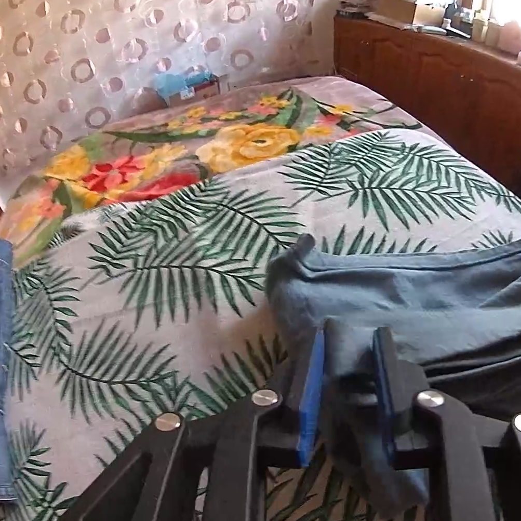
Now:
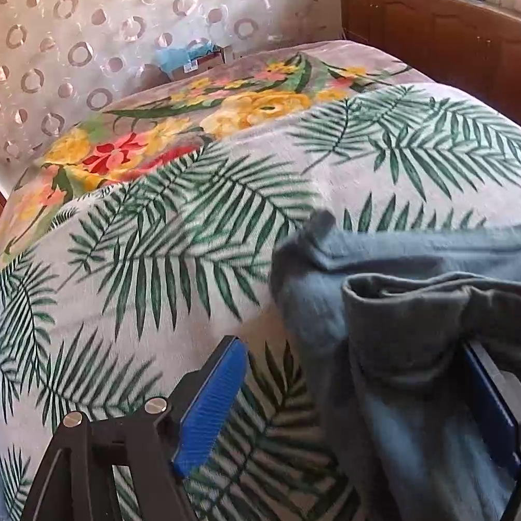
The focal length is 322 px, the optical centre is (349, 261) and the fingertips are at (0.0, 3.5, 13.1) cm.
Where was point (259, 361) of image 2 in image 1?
[254, 347]
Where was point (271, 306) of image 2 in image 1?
[265, 306]
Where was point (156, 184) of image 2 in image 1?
[168, 208]
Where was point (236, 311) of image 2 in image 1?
[238, 310]
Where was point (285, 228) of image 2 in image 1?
[276, 249]
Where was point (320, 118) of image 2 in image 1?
[307, 160]
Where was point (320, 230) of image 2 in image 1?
[304, 249]
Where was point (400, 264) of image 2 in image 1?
[363, 276]
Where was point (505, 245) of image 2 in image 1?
[449, 265]
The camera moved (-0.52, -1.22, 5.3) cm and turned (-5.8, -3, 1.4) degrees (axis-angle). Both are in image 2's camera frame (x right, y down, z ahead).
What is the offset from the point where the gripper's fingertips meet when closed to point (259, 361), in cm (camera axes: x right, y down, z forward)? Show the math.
In image 1: (254, 347)
Lens distortion: small
Without the rotation = (254, 347) rotated by (5.8, 3, -1.4) degrees = (276, 314)
Parallax in y = 314 - 361 = -47 px
Pixels from centre = 314 - 261 = 53 px
Depth = (focal length · move down - pixels from centre · move ahead) / parallax = (322 · (-1.22) - 53 · 5.3) / (-47) = (-392.84 - 280.9) / (-47) = -673.74 / (-47) = 14.3 cm
Right of the camera ≈ -4.2 cm
Down from the camera ≈ 4.7 cm
From the fingertips = (right, down, depth) - fingertips = (-4.2, 4.7, 14.3) - (0.0, 3.5, 13.1) = (-4.2, 1.2, 1.2) cm
Between the fingers? maybe
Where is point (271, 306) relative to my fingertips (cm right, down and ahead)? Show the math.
In image 1: (265, 306)
Lens distortion: small
Without the rotation = (265, 306) rotated by (5.8, 3, -1.4) degrees = (284, 275)
Parallax in y = 275 - 306 = -31 px
Pixels from centre = 275 - 261 = 14 px
Depth = (focal length · move down - pixels from centre · move ahead) / parallax = (322 · (-1.22) - 14 · 5.3) / (-31) = (-392.84 - 74.2) / (-31) = -467.04 / (-31) = 15.1 cm
Right of the camera = (x - centre x) · depth / focal length = (271 - 349) · 15.1 / 322 = -3.7 cm
Down from the camera = (y - centre y) · depth / focal length = (306 - 261) · 15.1 / 322 = 2.1 cm
From the fingertips = (right, down, depth) - fingertips = (-3.7, 2.1, 15.1) - (0.0, 3.5, 13.1) = (-3.7, -1.4, 2.0) cm
Between the fingers? no
